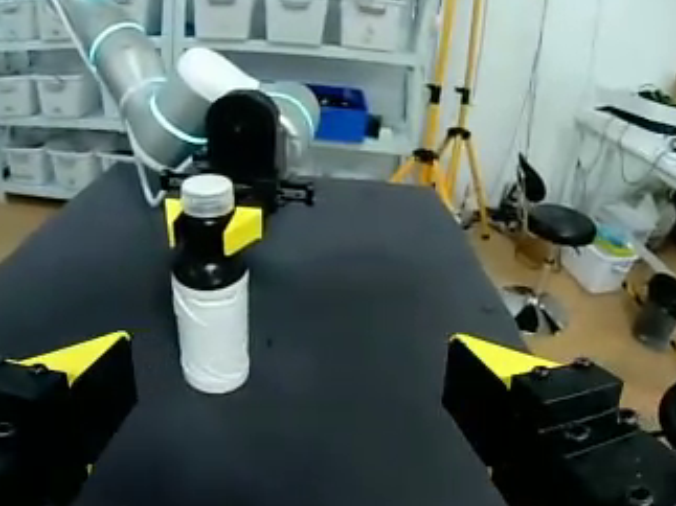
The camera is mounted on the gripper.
Prompt: Could you tell me whether the bottle would fit into a gap 3 in wide?
(A) No
(B) Yes
Response: (B)

Prompt: The cap — depth?
(A) 13 in
(B) 23 in
Response: (A)

